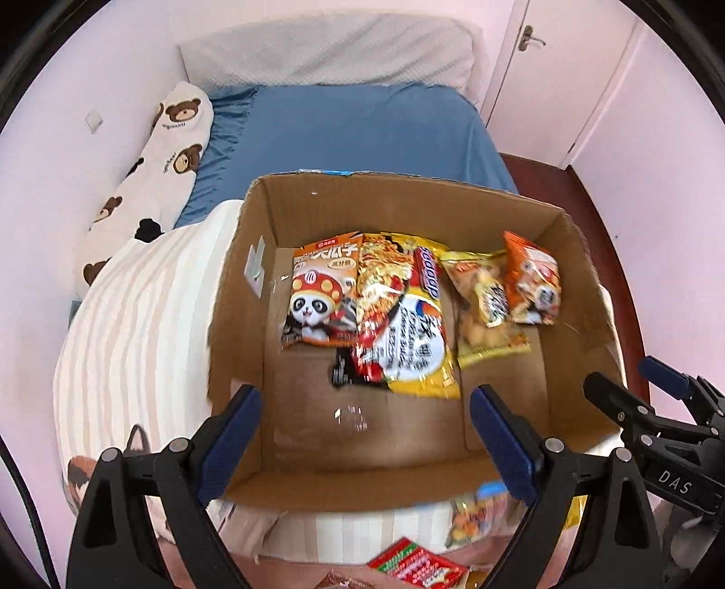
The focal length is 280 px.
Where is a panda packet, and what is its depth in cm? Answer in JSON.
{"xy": [321, 316], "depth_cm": 24.7}
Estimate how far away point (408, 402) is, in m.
0.257
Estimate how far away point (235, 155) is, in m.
0.878
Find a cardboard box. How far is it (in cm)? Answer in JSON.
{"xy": [348, 448], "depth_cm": 23.4}
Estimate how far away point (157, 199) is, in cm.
72.2
